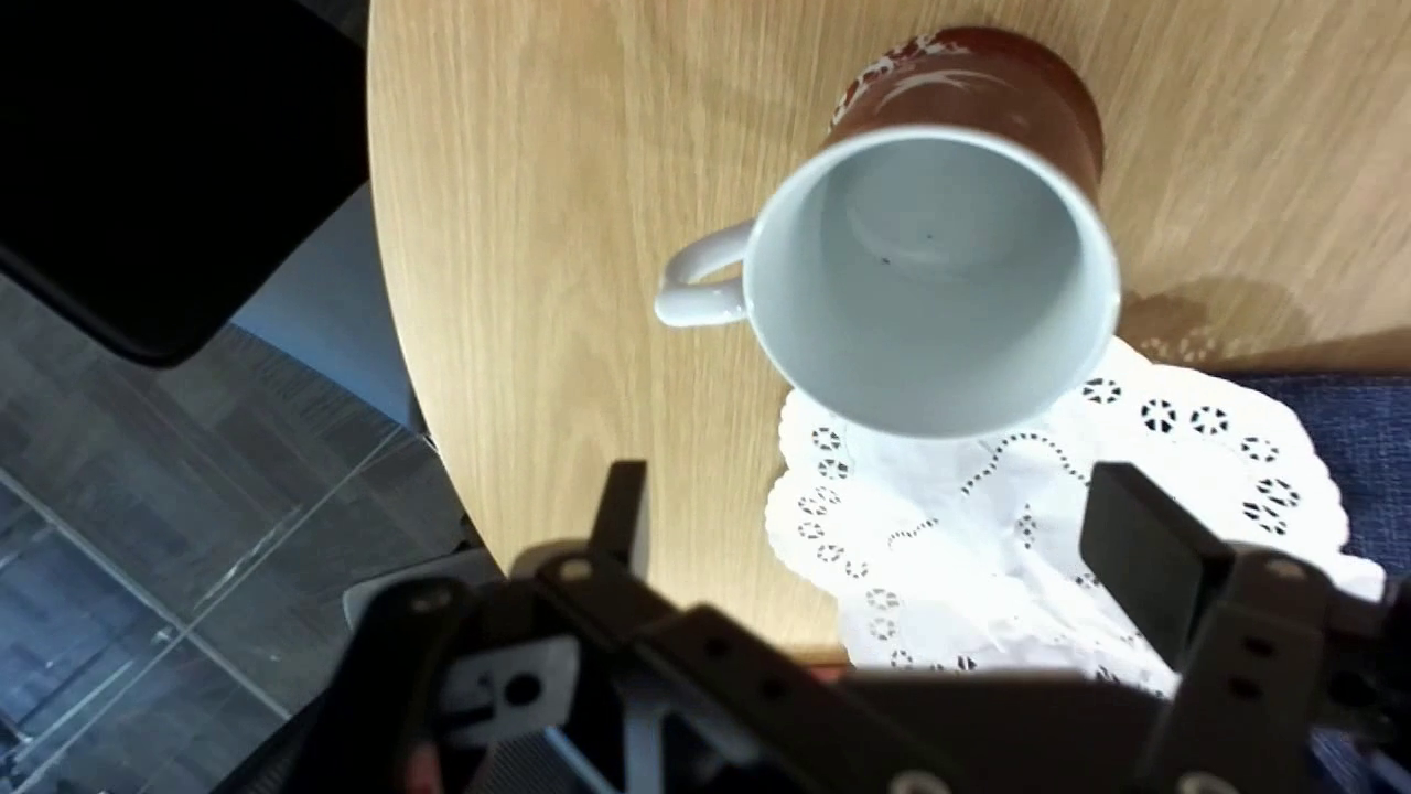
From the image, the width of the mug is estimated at 0.089 metres.
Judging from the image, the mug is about 0.127 metres long.
